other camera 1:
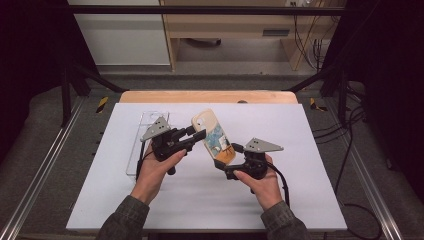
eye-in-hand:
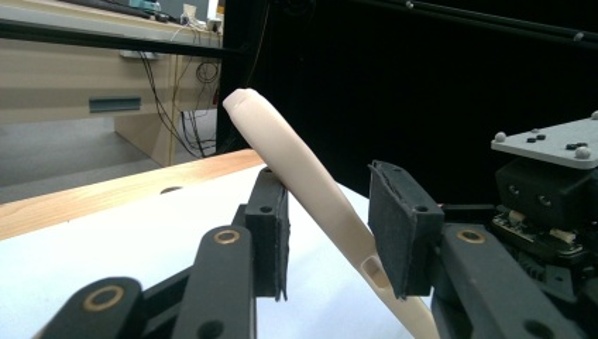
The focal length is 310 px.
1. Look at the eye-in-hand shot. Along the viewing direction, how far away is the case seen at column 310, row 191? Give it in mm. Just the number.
97
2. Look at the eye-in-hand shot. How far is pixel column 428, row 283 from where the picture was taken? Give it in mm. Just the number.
78
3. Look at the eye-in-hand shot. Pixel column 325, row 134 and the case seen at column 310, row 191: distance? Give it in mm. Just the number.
1442
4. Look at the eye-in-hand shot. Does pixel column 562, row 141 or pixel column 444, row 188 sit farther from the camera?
pixel column 444, row 188
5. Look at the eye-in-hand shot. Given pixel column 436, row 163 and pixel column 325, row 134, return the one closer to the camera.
pixel column 436, row 163
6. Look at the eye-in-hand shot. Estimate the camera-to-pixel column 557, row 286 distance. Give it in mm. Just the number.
149
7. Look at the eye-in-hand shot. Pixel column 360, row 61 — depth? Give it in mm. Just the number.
1306
